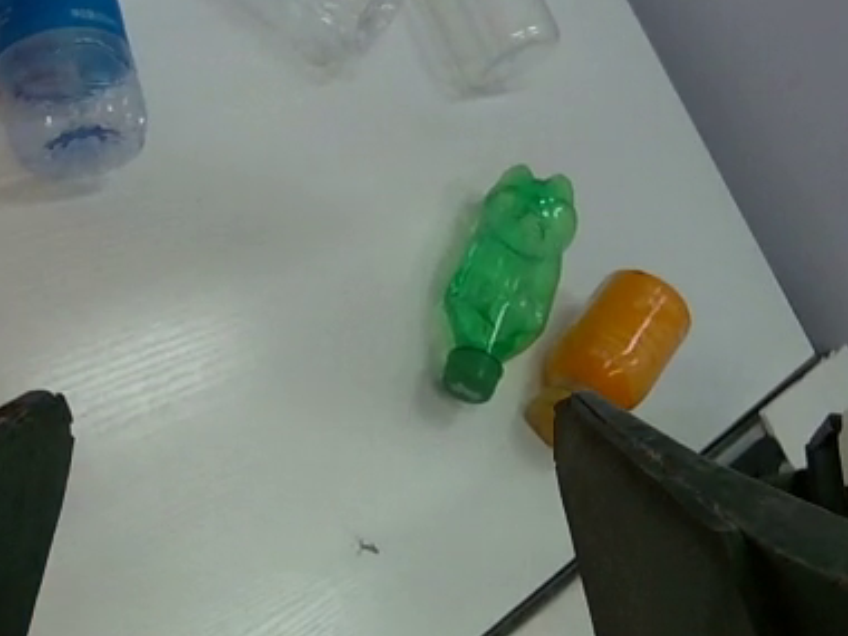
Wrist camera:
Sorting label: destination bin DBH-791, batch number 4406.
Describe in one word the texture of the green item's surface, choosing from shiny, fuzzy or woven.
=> Shiny
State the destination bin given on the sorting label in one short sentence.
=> The destination bin is DBH-791.
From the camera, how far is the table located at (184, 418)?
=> 16.0 inches.
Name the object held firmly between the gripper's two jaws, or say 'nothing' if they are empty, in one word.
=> Nothing
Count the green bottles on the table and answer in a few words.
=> One green bottle
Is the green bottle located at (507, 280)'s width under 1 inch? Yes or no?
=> No.
